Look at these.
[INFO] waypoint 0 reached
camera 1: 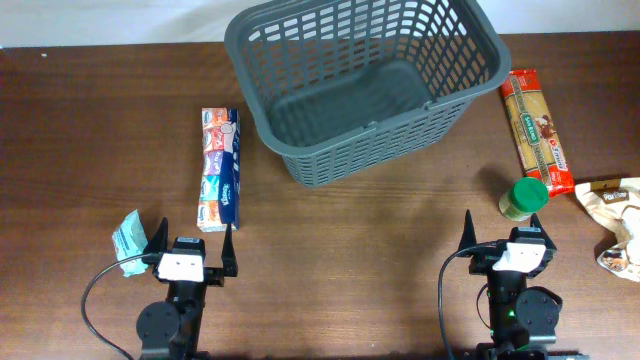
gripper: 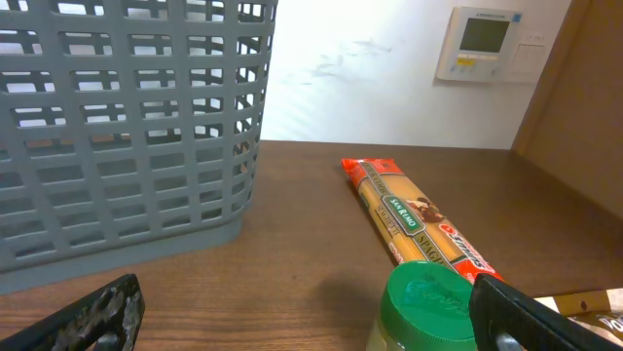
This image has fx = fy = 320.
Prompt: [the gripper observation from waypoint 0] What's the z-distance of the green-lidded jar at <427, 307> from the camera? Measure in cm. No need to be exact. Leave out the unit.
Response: 20

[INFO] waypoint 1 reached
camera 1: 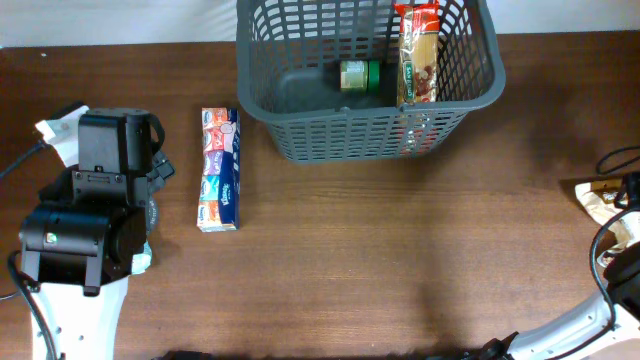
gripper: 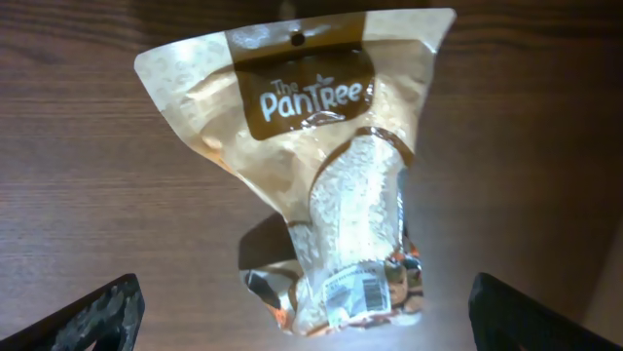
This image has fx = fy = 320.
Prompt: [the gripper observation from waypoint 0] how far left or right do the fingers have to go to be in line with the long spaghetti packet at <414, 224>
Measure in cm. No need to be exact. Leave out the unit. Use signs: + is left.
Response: -12

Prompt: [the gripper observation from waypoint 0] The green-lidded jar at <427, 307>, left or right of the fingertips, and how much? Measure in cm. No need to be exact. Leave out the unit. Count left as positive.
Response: -8

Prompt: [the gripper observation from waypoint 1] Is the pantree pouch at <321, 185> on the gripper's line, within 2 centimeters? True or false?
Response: true

